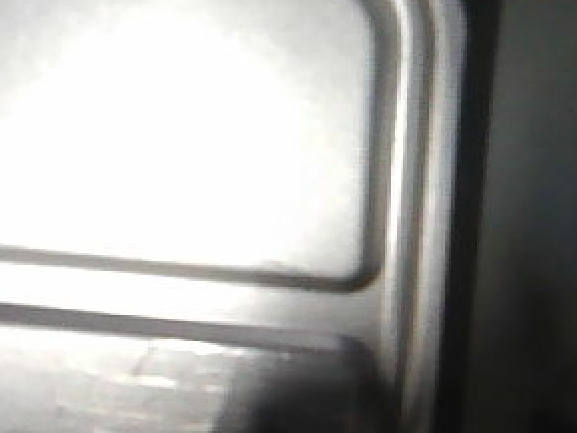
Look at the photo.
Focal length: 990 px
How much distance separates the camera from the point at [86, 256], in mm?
Approx. 118 millimeters.
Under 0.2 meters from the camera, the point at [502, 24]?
Yes.
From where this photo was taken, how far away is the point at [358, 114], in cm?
Approx. 11 centimeters.
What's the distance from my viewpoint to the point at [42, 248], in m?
Approx. 0.12 meters.
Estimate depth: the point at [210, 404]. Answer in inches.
Approx. 5 inches.
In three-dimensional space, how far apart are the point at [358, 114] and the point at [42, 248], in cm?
Approx. 4 centimeters.
